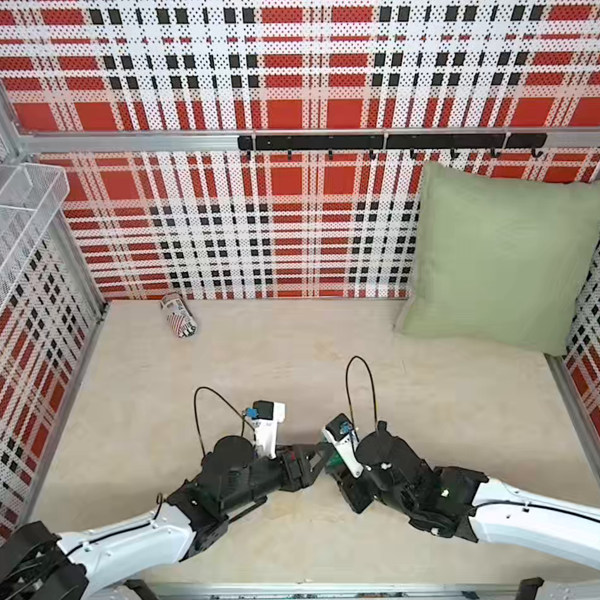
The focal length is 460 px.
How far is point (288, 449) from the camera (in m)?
0.732
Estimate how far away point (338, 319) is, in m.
1.205
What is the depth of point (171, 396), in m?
1.066
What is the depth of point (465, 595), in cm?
81.7
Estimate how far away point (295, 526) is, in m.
0.877
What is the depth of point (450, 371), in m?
1.098
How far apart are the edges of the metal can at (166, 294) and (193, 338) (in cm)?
15.6
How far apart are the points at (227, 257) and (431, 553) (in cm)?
81.2
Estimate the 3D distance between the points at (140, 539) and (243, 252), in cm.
79.3
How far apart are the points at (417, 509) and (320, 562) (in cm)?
31.0
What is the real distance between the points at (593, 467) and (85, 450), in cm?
106.1
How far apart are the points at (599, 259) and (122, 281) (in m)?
1.152
